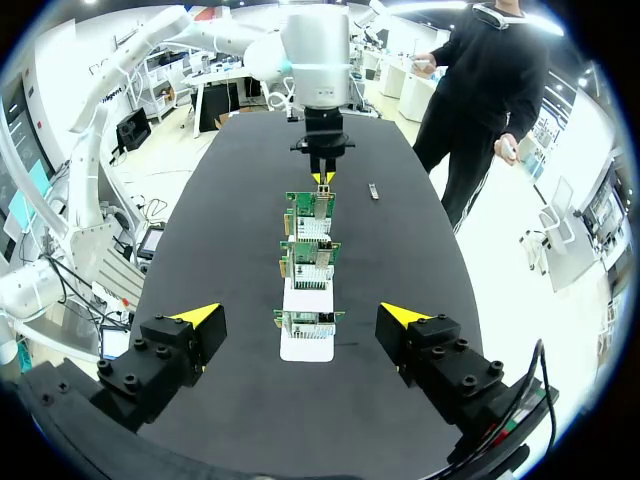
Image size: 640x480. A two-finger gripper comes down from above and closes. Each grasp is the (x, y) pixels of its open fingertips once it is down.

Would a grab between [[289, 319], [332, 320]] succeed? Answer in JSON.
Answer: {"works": false, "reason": "slips"}

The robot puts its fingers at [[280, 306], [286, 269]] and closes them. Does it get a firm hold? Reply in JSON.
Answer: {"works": false, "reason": "misses"}

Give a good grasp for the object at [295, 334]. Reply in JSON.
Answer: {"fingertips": [[302, 339], [308, 297]]}

